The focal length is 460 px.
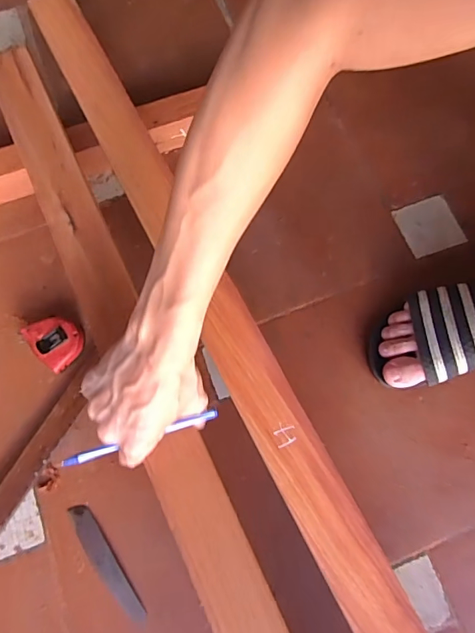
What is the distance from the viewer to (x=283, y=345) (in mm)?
555

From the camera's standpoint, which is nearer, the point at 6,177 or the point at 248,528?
the point at 248,528

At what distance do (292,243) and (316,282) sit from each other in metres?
0.060

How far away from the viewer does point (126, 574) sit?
499 millimetres

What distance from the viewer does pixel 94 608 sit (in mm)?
487

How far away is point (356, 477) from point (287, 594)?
0.140 meters

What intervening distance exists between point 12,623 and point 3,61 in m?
0.631

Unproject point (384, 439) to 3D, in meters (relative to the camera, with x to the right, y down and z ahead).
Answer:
(0.169, 0.141, 0.532)

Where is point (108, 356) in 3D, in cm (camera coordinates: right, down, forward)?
(-10.7, 3.3, 38.3)

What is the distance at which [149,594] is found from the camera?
1.629 ft

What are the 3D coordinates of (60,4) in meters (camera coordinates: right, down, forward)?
(-0.220, -0.387, 0.574)

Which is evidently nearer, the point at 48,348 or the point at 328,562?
the point at 328,562

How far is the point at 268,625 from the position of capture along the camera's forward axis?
0.390 m

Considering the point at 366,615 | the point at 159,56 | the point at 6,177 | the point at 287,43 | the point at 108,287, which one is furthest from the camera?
the point at 159,56

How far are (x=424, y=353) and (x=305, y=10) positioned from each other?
15.45 inches

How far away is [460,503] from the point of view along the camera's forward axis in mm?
509

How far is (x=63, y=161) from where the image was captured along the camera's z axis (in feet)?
1.726

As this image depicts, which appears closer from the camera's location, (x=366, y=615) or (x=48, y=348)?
(x=366, y=615)

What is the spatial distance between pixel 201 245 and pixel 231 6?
1.887ft

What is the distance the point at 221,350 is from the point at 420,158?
389 mm

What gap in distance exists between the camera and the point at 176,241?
0.315m

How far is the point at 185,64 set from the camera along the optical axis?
2.318ft

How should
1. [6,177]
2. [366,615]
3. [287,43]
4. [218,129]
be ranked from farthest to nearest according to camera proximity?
[6,177] > [366,615] > [218,129] > [287,43]
